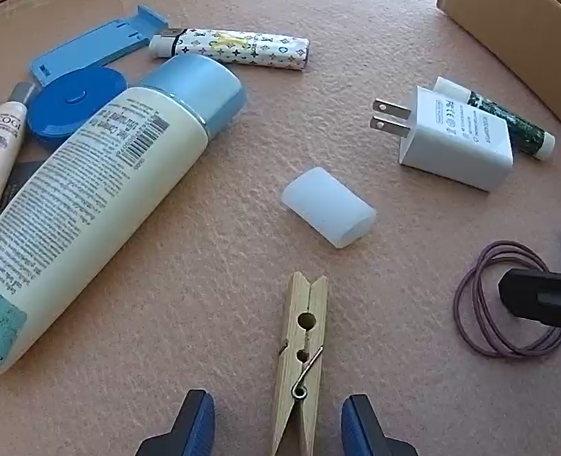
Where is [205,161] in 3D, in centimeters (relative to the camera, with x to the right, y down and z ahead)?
(-3.1, -2.8, 17.3)

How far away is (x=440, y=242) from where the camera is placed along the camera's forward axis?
0.531 ft

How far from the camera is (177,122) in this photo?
14.8 cm

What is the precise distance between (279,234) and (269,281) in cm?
1.9

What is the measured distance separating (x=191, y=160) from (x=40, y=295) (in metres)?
0.073

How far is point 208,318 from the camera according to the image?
13.7 cm

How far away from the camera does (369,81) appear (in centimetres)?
21.2

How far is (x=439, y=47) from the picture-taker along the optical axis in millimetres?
243

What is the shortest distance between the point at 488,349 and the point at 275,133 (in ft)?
0.409

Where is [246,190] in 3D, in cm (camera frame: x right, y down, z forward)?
(-1.3, -1.5, 16.7)

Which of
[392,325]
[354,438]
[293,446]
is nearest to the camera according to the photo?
[354,438]

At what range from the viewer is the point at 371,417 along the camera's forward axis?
99mm

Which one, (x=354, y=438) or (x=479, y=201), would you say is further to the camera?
(x=479, y=201)

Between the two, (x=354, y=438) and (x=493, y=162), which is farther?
(x=493, y=162)

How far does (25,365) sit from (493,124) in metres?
0.213

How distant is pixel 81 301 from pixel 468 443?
144 mm

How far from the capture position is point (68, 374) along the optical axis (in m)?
0.122

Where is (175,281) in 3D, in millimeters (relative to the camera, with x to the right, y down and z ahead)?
(-36, 18, 143)

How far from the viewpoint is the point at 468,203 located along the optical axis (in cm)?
17.4

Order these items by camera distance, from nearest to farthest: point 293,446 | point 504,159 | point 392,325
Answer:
point 293,446, point 392,325, point 504,159

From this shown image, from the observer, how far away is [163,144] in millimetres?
145

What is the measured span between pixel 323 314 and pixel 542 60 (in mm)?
212
